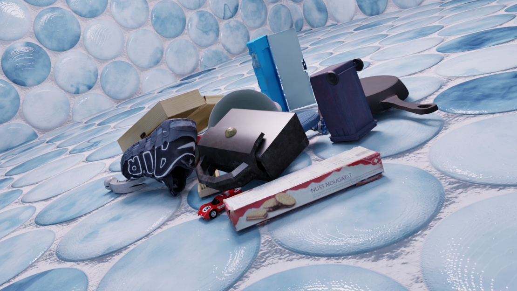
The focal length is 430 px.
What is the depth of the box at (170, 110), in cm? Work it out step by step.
Edge pixels: (120, 137), (215, 105)
Real size ≈ 26.5 cm
Size in pixels = √((215 − 120)² + (137 − 105)²) = 100 px
Distance from the camera = focal length × real size ÷ size in pixels = 430 × 26.5 ÷ 100 = 114.0 cm
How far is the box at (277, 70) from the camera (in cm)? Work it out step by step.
Edge pixels: (270, 34), (293, 111)
Real size ≈ 23.6 cm
Size in pixels = √((293 − 270)² + (111 − 34)²) = 80 px
Distance from the camera = focal length × real size ÷ size in pixels = 430 × 23.6 ÷ 80 = 126.8 cm
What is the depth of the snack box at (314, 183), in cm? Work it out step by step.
Edge pixels: (227, 216), (380, 157)
Real size ≈ 28.2 cm
Size in pixels = √((380 − 227)² + (216 − 157)²) = 164 px
Distance from the camera = focal length × real size ÷ size in pixels = 430 × 28.2 ÷ 164 = 73.9 cm
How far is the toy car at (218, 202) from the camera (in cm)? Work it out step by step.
Edge pixels: (200, 216), (241, 188)
Real size ≈ 9.2 cm
Size in pixels = √((241 − 200)² + (216 − 188)²) = 50 px
Distance from the camera = focal length × real size ÷ size in pixels = 430 × 9.2 ÷ 50 = 79.1 cm
